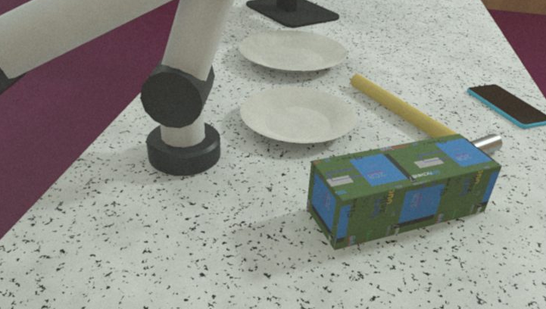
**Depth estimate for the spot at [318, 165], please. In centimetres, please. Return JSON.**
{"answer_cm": 53.5}

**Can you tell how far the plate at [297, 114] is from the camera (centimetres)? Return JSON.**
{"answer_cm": 77.4}

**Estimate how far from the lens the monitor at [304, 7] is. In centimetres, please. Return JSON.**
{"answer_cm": 125.0}

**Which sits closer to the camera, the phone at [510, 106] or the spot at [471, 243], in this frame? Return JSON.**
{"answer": "spot at [471, 243]"}

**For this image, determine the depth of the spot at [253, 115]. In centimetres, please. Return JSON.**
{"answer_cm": 74.7}

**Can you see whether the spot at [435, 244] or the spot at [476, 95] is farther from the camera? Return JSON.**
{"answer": "spot at [476, 95]"}

